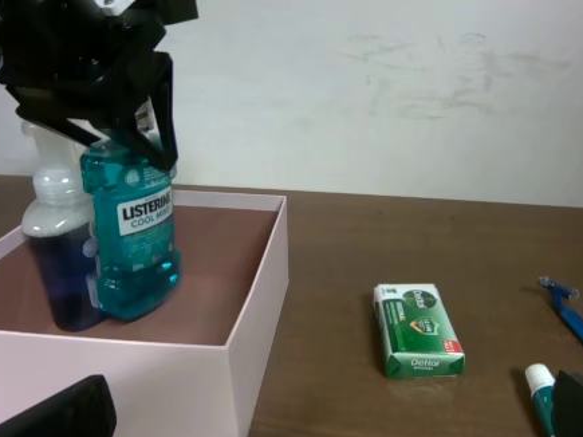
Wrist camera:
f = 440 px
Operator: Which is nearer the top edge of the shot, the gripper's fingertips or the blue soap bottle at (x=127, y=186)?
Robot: The blue soap bottle at (x=127, y=186).
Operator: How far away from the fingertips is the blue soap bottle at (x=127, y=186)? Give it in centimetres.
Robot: Around 25.0cm.
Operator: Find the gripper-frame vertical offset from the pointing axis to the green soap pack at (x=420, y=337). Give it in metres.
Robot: Down by 0.129m.
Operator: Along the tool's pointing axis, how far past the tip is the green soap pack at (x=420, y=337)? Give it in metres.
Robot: Around 0.193m.
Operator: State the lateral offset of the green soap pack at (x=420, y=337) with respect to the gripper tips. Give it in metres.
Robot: Right by 0.072m.
